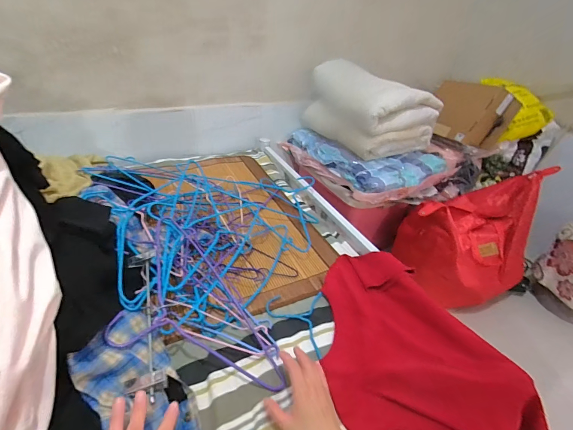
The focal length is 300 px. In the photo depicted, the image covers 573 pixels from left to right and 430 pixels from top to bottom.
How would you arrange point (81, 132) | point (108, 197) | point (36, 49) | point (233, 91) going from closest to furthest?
point (108, 197)
point (36, 49)
point (81, 132)
point (233, 91)

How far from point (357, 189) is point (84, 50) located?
1125mm

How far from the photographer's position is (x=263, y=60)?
139.5 centimetres

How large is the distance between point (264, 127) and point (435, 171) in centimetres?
85.3

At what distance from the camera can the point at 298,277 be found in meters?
0.807

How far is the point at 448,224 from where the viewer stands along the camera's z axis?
108.3 centimetres

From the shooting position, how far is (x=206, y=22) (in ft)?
3.855

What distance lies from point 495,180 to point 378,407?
1.603 meters

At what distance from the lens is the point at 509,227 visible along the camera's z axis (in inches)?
50.25

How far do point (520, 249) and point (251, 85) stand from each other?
1411 mm

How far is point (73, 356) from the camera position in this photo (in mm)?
432

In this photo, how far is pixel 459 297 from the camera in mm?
1261

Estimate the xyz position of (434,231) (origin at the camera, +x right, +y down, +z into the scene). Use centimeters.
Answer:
(55.7, 6.4, 114.4)

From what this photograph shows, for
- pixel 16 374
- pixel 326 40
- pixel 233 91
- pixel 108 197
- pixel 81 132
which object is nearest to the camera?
pixel 16 374

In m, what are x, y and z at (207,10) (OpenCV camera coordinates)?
(-0.299, -0.775, 1.155)

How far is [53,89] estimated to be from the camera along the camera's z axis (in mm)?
1107

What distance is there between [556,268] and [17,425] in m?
1.880

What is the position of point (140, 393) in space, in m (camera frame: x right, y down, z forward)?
(-0.197, 0.241, 0.410)

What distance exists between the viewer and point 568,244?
1369 millimetres

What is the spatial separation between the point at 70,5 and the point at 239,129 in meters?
0.728

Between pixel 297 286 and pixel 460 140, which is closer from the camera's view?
pixel 297 286

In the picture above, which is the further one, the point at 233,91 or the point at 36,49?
the point at 233,91
